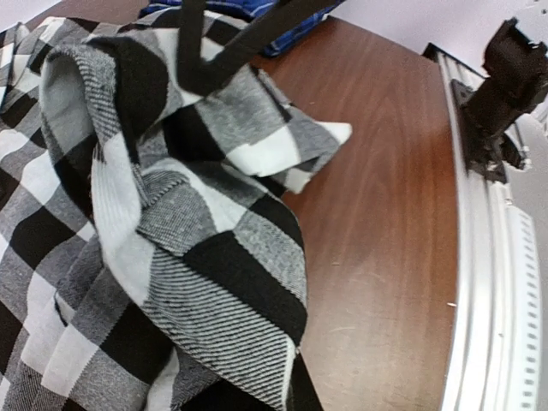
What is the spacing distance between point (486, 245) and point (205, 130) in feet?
0.86

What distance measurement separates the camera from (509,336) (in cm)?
18.4

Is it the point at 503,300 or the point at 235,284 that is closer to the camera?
the point at 235,284

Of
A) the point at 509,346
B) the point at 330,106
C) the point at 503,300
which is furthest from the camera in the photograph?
the point at 330,106

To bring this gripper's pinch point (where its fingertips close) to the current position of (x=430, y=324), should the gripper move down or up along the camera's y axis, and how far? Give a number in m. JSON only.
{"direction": "down", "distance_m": 0.027}

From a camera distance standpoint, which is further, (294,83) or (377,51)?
(377,51)

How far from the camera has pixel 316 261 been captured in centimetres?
19.0

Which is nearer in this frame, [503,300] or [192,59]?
[192,59]

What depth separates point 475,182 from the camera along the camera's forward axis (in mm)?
265

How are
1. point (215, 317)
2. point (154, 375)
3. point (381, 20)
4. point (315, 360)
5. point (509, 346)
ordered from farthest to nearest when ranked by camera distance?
point (381, 20), point (509, 346), point (315, 360), point (154, 375), point (215, 317)

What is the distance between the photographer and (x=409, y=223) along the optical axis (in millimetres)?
220

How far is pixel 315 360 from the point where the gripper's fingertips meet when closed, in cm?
7.6

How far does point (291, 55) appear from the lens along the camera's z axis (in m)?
0.31

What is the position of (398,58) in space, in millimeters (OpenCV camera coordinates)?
(178, -236, 368)

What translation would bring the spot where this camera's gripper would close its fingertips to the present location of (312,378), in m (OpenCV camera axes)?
(0.018, 0.044, 0.059)

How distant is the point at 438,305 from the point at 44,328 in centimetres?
26.7

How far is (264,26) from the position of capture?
9.2cm

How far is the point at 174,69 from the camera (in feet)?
0.33

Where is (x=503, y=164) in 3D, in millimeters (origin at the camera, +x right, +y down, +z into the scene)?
(281, -63, 286)

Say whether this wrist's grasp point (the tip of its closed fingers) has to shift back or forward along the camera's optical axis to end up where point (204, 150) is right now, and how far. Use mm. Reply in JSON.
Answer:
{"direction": "forward", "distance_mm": 25}

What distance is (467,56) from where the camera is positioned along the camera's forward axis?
1.383 ft

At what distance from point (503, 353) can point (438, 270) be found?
0.10m

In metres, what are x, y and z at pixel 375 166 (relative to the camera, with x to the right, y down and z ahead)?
(0.083, -0.042, 0.243)

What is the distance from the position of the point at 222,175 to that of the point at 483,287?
0.23m

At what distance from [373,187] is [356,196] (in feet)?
0.07

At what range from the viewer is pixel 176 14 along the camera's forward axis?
240mm

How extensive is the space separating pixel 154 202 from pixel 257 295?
36 millimetres
